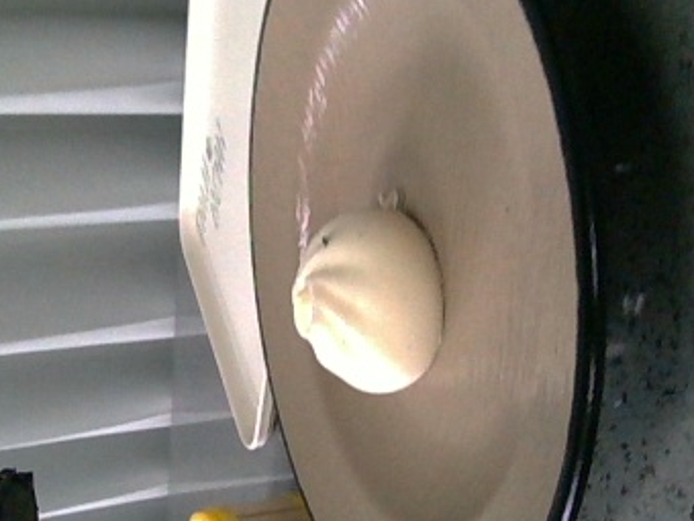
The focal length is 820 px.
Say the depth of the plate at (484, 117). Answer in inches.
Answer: 8.6 in
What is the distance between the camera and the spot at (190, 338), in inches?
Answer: 31.4 in
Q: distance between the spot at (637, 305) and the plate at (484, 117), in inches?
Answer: 2.4 in
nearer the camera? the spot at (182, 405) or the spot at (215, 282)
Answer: The spot at (215, 282)
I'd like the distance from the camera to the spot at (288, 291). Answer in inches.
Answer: 13.1 in
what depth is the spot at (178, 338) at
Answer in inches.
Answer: 34.4 in
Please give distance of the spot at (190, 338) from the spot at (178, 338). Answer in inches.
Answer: 3.1 in
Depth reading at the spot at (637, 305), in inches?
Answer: 7.7 in
